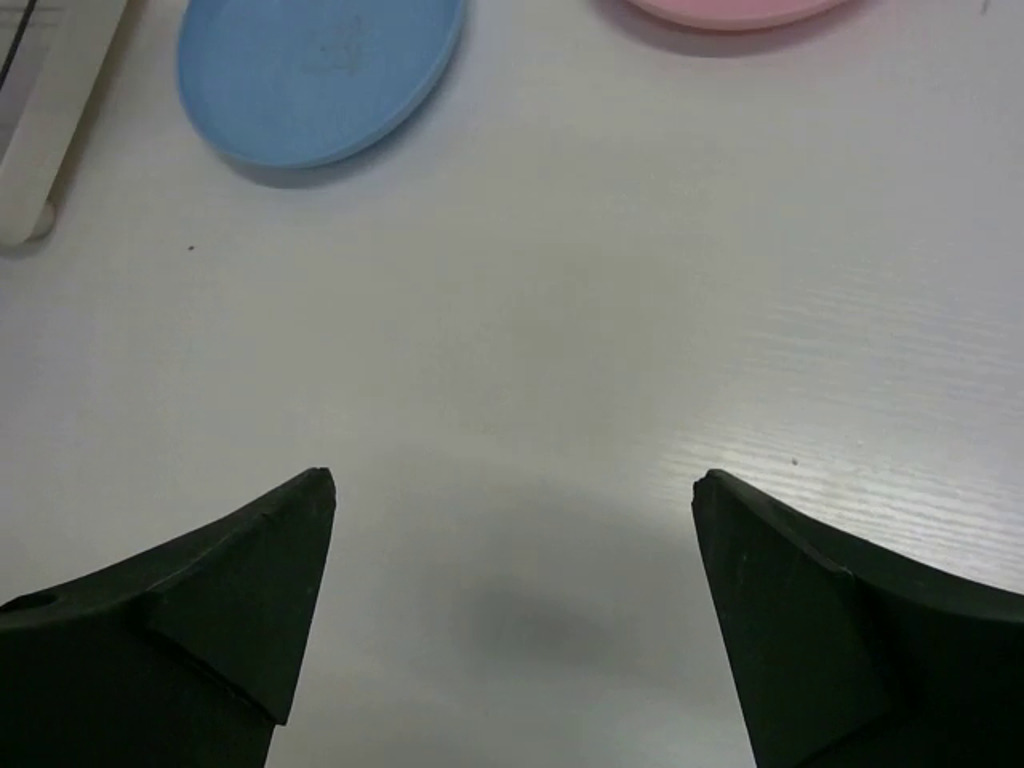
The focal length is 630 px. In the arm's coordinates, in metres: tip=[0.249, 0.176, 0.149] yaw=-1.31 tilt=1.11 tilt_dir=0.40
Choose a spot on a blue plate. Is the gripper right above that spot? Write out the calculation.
Blue plate: pixel (290, 84)
Spot straight below the gripper: (610, 512)
Error right in the image ≈ -0.195 m
Error up in the image ≈ 0.277 m
Image right, in the arm's axes = (cos(yaw), sin(yaw)) = (cos(-1.31), sin(-1.31)) = (0.258, -0.966)
Image up, in the arm's axes = (-sin(yaw), cos(yaw)) = (0.966, 0.258)
Move = error right × image right + error up × image up = -0.195 × (0.258, -0.966) + 0.277 × (0.966, 0.258) = (0.217, 0.260) m
Goal = tip + move = (0.249, 0.176) + (0.217, 0.260) = (0.466, 0.436) m
Distance to move = √(0.217² + 0.260²) = 0.339 m
Lined up (within 0.02 m)? 0.339 ≥ 0.02, so no
